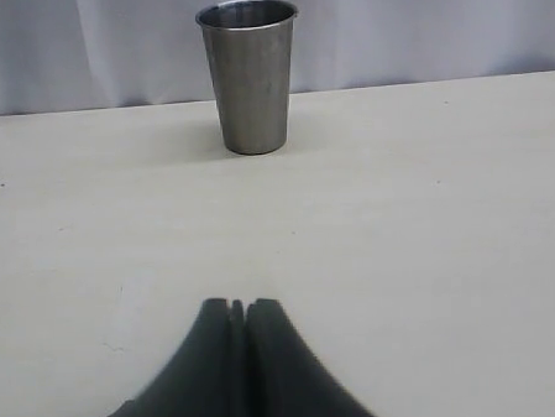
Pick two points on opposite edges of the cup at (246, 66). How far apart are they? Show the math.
Actual span ~ 14.2 cm
Endpoints: (246, 0), (246, 155)
Span in pixels = 155 - 0 = 155 px
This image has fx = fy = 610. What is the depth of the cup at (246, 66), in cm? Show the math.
Distance = focal length * actual span / span in pixels = 610 * 14.2 / 155 = 55.9 cm
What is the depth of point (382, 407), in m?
0.323
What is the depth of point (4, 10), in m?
0.634
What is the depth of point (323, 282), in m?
0.412
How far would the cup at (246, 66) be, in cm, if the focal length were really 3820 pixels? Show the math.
Distance = focal length * actual span / span in pixels = 3820 * 14.2 / 155 = 350.0 cm
